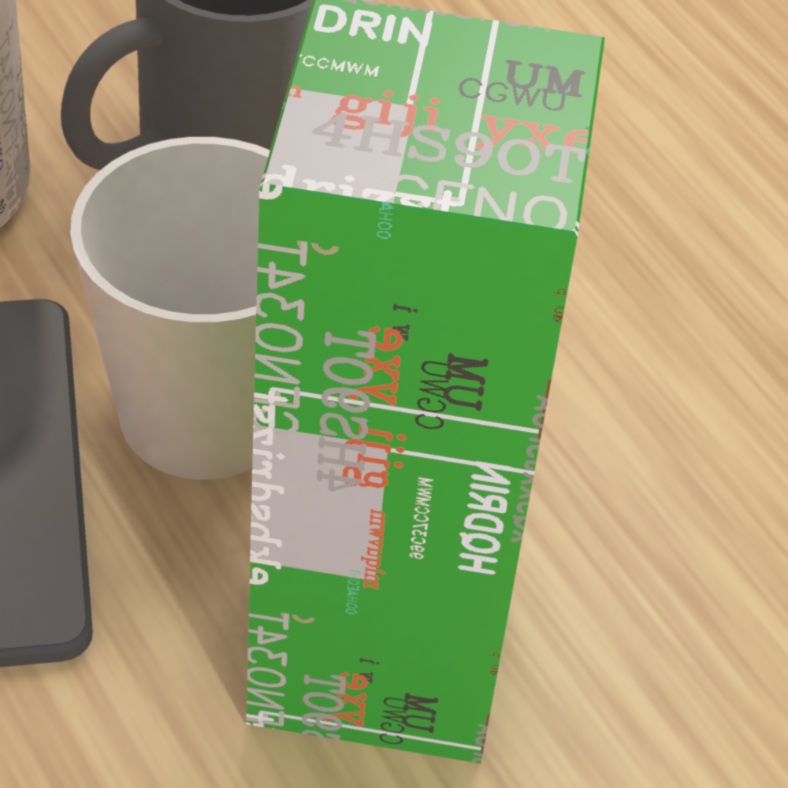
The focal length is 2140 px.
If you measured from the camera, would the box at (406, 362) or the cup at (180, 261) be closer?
Between the box at (406, 362) and the cup at (180, 261), the one closer to the camera is the box.
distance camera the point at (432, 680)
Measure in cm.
The camera is separated from the point at (432, 680) by 58.8 centimeters.
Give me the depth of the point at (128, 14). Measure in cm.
The camera sees the point at (128, 14) at a depth of 82.6 centimeters.
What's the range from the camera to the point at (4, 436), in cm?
Seen from the camera, the point at (4, 436) lies at a depth of 67.4 centimeters.
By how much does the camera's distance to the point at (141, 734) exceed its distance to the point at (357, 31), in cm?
Relative to the camera, the point at (141, 734) is deeper than the point at (357, 31) by 12.3 centimeters.
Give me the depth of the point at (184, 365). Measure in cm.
The distance between the lens and the point at (184, 365) is 62.5 centimeters.
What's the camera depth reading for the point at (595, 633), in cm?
The point at (595, 633) appears at a camera distance of 65.0 centimeters.
